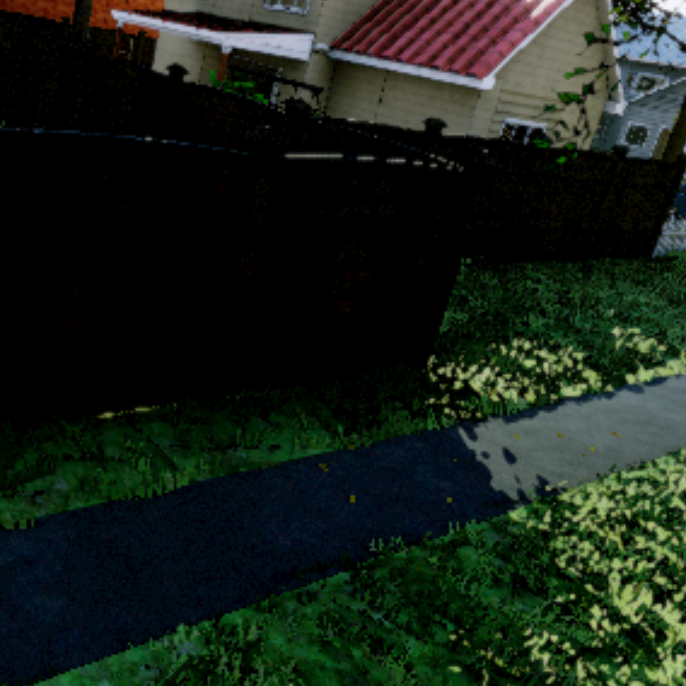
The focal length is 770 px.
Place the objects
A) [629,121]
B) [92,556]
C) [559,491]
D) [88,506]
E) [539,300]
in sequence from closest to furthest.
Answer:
[92,556], [88,506], [559,491], [539,300], [629,121]

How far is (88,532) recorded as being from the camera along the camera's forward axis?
17.0ft

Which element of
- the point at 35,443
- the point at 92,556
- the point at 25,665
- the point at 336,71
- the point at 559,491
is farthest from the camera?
the point at 336,71

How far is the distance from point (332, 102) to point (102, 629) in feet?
67.3

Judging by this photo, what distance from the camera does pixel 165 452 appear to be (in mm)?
6365

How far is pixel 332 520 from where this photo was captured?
6252 mm

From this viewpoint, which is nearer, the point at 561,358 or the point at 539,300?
the point at 561,358

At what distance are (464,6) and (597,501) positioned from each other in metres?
16.8

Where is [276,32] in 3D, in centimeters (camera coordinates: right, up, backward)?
(-188, 854, -2075)

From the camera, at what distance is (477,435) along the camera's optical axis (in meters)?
8.50

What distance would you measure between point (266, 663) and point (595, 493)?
4288 mm

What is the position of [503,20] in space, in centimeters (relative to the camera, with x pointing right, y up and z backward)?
(384, 814, -2016)

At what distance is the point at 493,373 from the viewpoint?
32.4 feet

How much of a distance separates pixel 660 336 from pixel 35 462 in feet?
36.4

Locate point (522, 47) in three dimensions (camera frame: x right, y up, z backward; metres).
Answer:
(4.17, 7.25, -19.68)

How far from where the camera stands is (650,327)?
47.5 ft

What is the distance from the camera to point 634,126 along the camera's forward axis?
5098 centimetres

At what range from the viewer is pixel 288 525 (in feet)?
19.7

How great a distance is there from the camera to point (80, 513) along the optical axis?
5.33m

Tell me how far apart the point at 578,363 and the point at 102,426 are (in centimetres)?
730

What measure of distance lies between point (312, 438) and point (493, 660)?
8.41 ft

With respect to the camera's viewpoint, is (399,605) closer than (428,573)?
Yes

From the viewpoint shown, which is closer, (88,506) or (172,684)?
(172,684)
